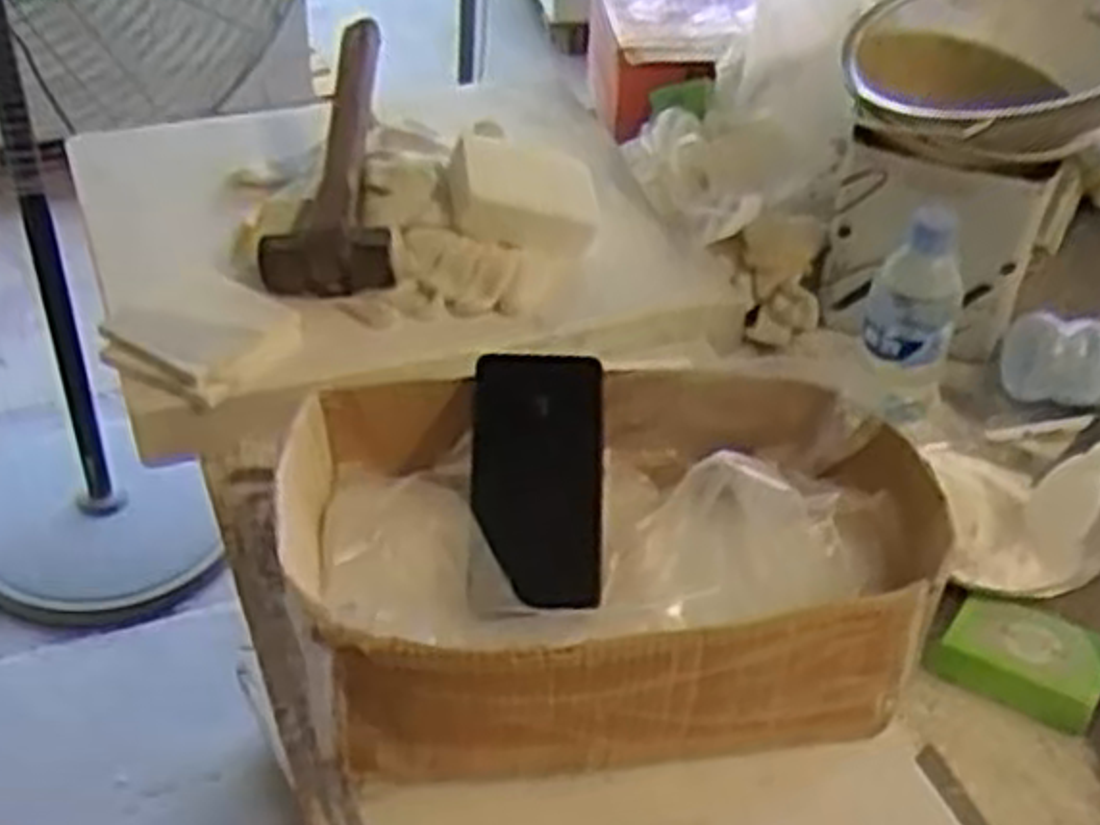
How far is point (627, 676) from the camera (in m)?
0.736
